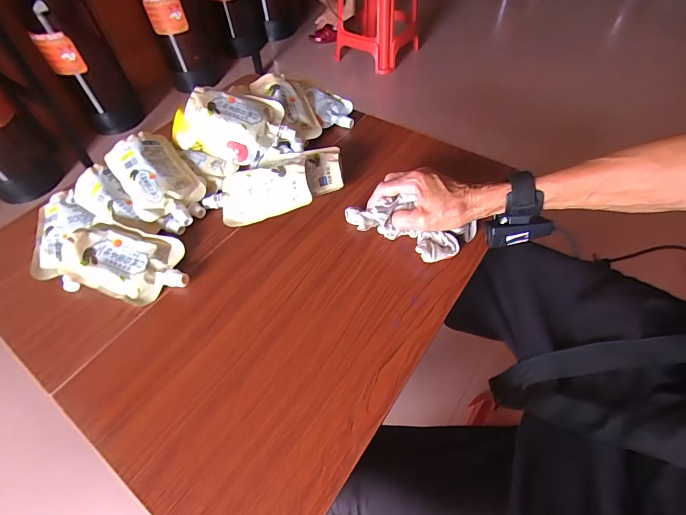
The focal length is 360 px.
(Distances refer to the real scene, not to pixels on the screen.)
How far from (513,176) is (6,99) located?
162.9 cm

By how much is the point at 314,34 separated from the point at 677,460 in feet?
8.102

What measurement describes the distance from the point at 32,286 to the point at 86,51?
152.7cm

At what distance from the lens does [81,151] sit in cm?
134.0

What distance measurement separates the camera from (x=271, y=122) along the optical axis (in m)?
0.543

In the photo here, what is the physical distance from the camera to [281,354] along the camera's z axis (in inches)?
15.01

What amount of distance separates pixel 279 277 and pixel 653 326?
401 mm

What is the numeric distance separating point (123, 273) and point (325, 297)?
0.801ft

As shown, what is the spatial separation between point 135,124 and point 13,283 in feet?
5.475

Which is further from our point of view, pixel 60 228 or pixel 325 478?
pixel 60 228

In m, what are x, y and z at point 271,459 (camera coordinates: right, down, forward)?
(-0.063, 0.180, 0.324)

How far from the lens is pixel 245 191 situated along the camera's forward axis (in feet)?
1.652

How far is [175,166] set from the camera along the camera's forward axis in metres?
0.515

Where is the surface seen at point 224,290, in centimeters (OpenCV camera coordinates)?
(-14.3, 4.0, 43.7)

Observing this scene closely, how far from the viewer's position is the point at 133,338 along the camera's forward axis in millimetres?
399

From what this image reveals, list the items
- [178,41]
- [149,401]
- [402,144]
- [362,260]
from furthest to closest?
1. [178,41]
2. [402,144]
3. [362,260]
4. [149,401]

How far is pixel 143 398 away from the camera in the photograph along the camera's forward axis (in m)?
0.359

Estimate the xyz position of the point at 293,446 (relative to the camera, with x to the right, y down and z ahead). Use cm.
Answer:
(-4.5, 17.1, 32.9)

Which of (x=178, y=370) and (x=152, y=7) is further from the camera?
(x=152, y=7)

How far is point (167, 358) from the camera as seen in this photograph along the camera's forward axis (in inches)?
15.11

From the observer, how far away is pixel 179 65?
174.9cm

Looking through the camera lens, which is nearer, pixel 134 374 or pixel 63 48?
pixel 134 374

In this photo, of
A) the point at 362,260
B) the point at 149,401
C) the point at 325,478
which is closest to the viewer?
the point at 325,478
